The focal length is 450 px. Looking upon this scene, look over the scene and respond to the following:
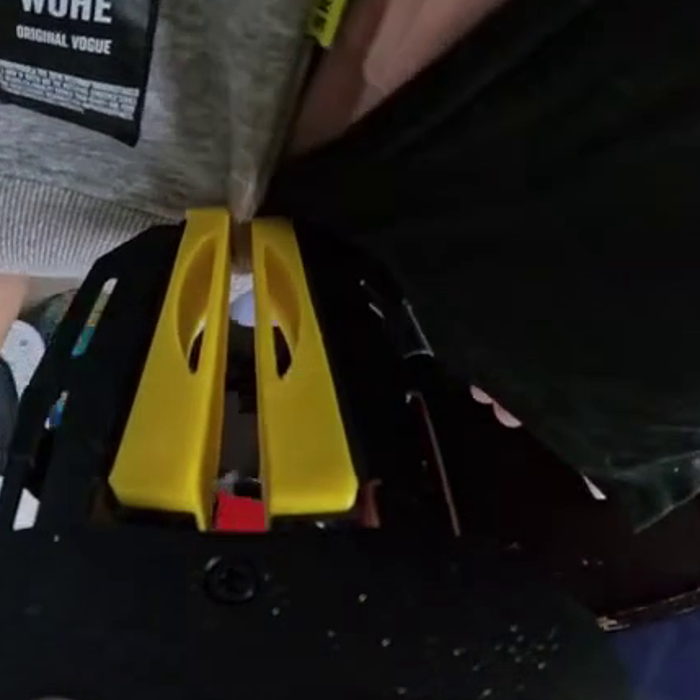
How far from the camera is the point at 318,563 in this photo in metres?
0.06

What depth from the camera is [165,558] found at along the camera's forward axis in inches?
2.02

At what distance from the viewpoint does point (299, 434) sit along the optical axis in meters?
0.07

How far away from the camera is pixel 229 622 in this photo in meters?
0.05

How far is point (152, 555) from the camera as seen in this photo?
51mm
